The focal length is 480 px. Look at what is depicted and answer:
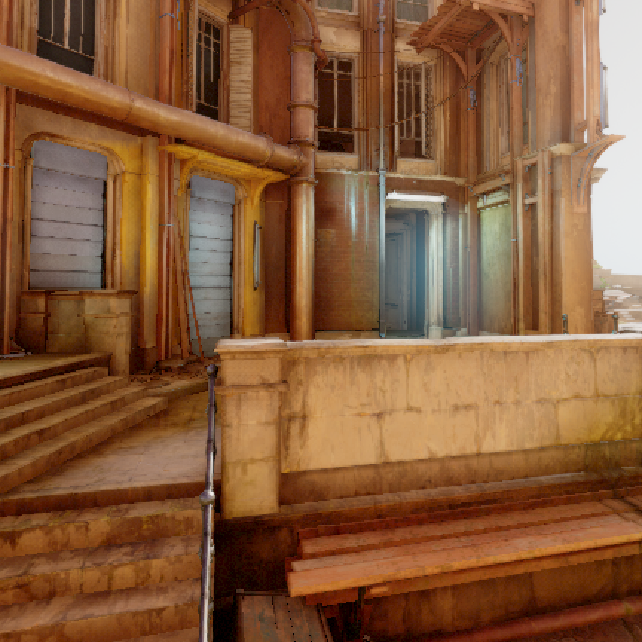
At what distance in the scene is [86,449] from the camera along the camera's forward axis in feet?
17.4

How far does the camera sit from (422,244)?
14.5 meters

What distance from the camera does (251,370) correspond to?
4.33m

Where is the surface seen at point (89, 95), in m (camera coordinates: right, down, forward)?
(-3.46, -3.42, 7.04)

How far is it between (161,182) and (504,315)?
8.41 m

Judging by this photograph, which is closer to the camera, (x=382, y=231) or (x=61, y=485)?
(x=61, y=485)

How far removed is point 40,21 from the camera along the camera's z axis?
7.88 meters

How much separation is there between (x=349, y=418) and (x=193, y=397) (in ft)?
12.3

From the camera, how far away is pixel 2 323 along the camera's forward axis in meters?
7.34

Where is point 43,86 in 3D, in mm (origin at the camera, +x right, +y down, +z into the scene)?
(-3885, -3327, 6613)

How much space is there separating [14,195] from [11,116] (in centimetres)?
116

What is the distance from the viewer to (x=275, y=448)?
4.42 meters

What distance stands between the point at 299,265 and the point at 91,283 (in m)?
4.35

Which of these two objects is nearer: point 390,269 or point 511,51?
point 511,51

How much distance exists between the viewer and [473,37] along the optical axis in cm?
1167

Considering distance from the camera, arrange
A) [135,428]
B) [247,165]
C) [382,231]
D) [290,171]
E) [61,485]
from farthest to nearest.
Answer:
[382,231]
[290,171]
[247,165]
[135,428]
[61,485]

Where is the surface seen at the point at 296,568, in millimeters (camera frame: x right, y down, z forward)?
(-176, 1939, 4051)

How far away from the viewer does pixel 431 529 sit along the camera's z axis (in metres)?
4.54

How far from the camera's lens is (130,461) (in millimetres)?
4928

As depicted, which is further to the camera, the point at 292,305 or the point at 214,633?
the point at 292,305

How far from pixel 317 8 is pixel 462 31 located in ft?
12.7

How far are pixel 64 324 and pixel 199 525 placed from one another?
496cm

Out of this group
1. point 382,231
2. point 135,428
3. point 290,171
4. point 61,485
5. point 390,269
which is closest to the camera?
point 61,485
